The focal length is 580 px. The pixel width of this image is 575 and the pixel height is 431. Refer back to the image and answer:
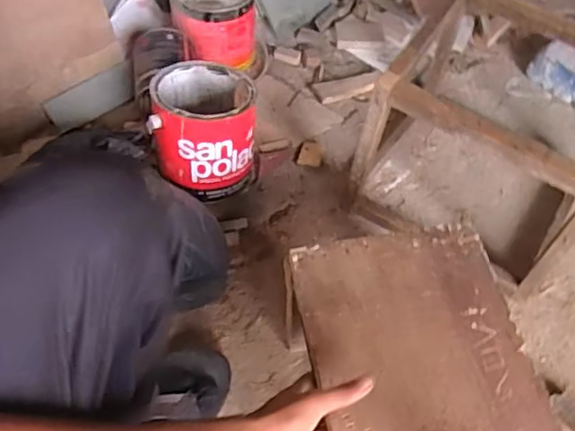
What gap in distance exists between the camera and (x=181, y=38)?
1029 mm

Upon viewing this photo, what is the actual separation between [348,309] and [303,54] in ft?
2.287

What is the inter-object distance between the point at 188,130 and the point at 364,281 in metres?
0.344

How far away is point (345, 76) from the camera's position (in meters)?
1.157

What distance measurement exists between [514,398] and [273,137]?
627mm

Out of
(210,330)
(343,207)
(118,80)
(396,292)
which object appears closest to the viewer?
(396,292)

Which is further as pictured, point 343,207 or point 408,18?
point 408,18

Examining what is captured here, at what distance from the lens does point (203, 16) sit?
1017mm

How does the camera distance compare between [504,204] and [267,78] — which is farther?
[267,78]

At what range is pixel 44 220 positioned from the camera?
407 millimetres

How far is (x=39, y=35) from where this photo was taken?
94.3 centimetres

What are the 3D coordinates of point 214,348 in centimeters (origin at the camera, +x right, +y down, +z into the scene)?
(-10.0, 18.5, 81.2)

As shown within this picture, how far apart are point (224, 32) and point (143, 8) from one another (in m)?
0.201

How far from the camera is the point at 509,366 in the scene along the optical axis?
1.907 feet

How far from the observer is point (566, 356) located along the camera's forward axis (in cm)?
82.4

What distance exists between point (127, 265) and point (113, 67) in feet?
2.340

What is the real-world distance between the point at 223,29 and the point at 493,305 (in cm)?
69.2

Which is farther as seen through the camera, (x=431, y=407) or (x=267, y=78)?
(x=267, y=78)

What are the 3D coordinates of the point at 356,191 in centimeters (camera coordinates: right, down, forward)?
(10.9, -3.7, 91.6)

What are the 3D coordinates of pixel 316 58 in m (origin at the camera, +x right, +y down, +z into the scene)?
(0.059, -0.310, 1.166)

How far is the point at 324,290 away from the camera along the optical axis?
62.9 cm

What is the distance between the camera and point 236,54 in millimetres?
1106

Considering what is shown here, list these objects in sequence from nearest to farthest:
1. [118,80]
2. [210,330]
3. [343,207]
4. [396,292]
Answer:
1. [396,292]
2. [210,330]
3. [343,207]
4. [118,80]
